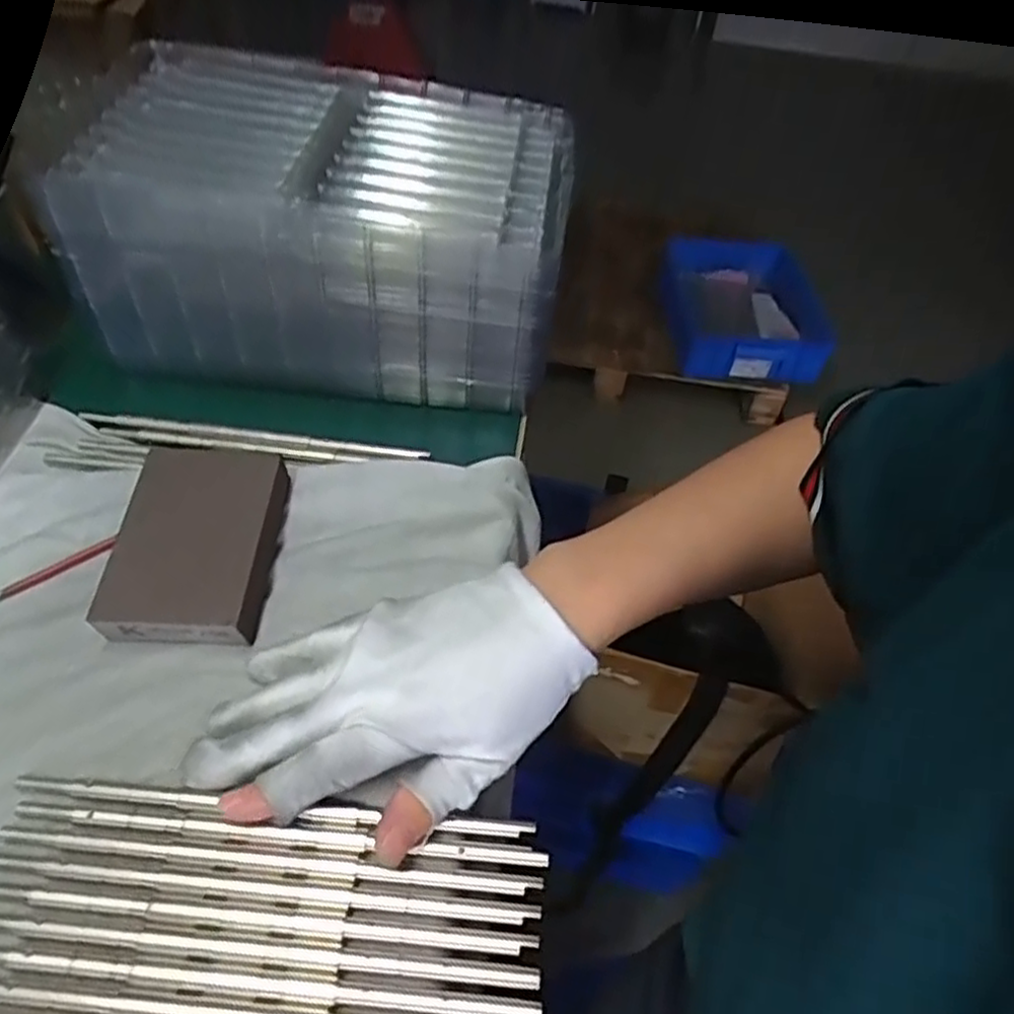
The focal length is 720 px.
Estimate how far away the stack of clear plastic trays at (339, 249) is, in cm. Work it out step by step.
Opposite edges: (43, 189), (559, 266)
Physical size ≈ 34.3 cm
Size in pixels = √((559 - 43)² + (266 - 189)²) = 522 px
Distance from the camera = focal length × physical size / size in pixels = 720 × 34.3 / 522 = 47.3 cm
